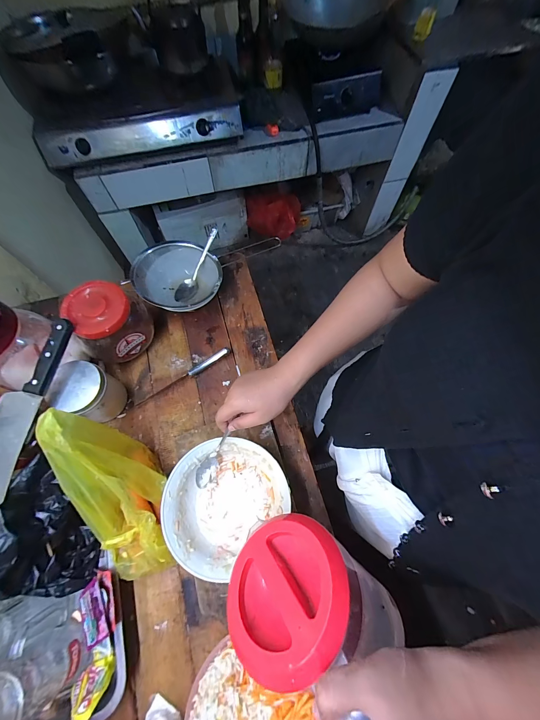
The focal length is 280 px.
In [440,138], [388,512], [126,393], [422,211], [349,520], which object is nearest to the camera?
[388,512]

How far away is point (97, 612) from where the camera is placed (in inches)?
15.64

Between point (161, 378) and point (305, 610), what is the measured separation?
0.447 m

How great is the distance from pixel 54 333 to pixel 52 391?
9.4cm

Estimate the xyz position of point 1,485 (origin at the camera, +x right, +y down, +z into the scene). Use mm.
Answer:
(-364, 171, 382)

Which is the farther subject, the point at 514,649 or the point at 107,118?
the point at 107,118

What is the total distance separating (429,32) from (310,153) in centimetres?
62.1

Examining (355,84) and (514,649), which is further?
(355,84)

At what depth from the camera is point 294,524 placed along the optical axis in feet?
0.972

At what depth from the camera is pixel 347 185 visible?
1497 millimetres

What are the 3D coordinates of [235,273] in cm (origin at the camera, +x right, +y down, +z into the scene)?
(-8.0, -20.1, 65.3)

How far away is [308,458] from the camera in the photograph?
503 millimetres

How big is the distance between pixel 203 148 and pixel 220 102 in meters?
0.147

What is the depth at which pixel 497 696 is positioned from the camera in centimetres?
19.9

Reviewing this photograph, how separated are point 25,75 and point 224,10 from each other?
0.713 metres

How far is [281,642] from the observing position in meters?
0.235

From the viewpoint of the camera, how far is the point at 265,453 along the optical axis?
1.449ft

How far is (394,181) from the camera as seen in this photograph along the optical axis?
1.375 meters

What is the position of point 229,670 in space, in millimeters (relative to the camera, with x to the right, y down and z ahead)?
(-55, 419, 379)

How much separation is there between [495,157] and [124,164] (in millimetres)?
1841

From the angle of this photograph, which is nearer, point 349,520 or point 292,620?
point 292,620

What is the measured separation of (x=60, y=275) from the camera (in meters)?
1.150

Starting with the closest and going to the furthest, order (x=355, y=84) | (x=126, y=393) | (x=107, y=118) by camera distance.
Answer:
(x=126, y=393)
(x=107, y=118)
(x=355, y=84)
